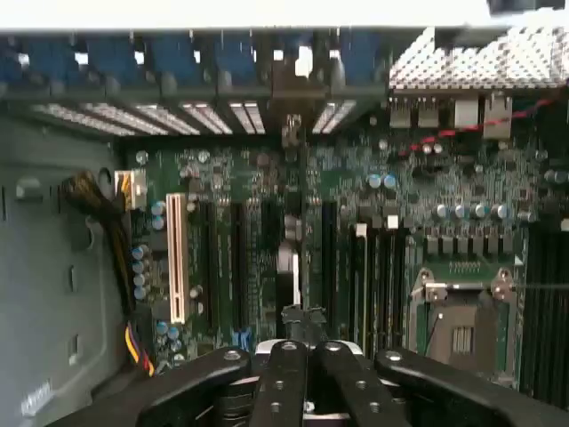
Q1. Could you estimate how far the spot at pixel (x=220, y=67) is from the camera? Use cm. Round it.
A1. about 12 cm

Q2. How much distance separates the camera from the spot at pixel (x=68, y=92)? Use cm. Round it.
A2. about 13 cm

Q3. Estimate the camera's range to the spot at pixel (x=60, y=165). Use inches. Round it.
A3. about 7 in

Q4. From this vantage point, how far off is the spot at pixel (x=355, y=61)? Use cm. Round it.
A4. about 12 cm

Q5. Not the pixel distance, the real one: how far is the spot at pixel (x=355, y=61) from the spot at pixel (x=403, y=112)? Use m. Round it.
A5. about 0.11 m

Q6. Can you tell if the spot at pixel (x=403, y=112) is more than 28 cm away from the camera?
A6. no

